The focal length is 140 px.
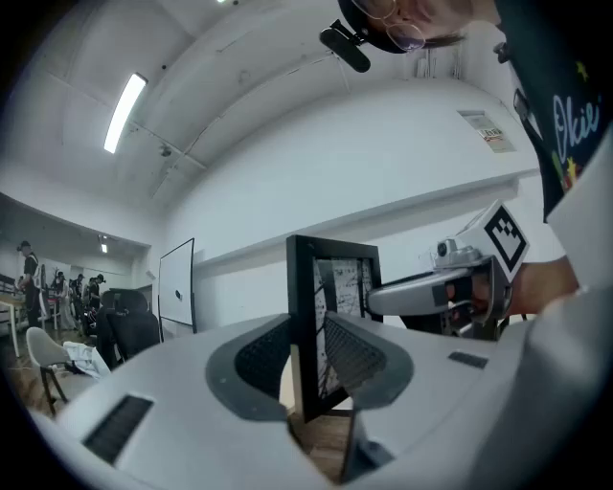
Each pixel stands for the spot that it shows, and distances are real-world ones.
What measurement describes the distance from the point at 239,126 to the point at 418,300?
224.7 centimetres

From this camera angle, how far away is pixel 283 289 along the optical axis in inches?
42.37

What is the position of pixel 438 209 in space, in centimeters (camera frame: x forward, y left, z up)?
(71.7, -84.3, 23.0)

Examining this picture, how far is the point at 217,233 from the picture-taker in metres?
1.323

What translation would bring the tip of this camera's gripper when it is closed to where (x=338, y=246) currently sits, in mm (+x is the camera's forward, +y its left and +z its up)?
(20, -22, 52)

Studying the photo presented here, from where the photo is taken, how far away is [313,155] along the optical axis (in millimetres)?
1047

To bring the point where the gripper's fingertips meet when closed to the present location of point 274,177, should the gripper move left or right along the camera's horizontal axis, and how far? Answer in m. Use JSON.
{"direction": "left", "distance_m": 0.281}

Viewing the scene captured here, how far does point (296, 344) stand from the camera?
10.0 centimetres

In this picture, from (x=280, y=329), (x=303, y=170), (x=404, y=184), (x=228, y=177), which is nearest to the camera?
(x=280, y=329)

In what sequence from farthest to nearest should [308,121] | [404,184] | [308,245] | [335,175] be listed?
[308,121]
[335,175]
[404,184]
[308,245]

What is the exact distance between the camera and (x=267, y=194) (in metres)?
1.147

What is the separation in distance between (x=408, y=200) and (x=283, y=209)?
33.06 inches

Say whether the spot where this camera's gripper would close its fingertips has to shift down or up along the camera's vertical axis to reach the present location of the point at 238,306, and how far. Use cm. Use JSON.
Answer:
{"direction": "down", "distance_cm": 53.6}

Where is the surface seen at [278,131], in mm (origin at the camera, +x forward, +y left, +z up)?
(1320, 303, 1240)

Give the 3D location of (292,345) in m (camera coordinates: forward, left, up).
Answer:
(0.100, 0.011, -0.080)

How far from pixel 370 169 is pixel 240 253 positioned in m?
1.248

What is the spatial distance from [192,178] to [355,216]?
2719 millimetres

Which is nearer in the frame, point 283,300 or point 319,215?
point 319,215

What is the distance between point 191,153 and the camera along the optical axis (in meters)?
1.544

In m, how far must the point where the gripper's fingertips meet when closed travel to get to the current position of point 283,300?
1.038

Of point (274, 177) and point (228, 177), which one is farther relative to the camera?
point (228, 177)

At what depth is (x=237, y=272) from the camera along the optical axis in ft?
4.323

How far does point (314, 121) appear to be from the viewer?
3.756 feet

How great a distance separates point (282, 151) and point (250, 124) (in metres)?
0.838

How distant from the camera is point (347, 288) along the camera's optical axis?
0.424 feet

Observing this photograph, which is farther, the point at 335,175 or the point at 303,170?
the point at 303,170

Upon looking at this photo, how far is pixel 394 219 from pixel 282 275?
35.22 inches
